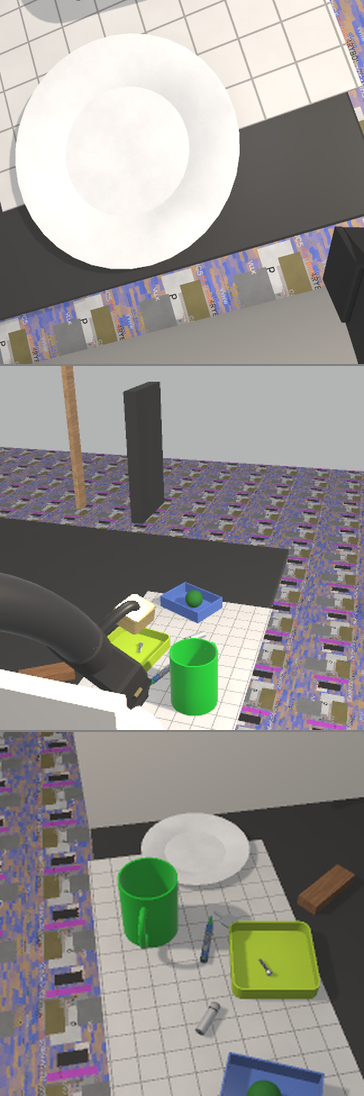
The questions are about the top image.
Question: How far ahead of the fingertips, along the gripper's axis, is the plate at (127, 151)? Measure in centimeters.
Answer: 23.4 cm in the pointing direction.

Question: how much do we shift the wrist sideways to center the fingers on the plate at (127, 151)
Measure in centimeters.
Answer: Close to 3.7 cm left.

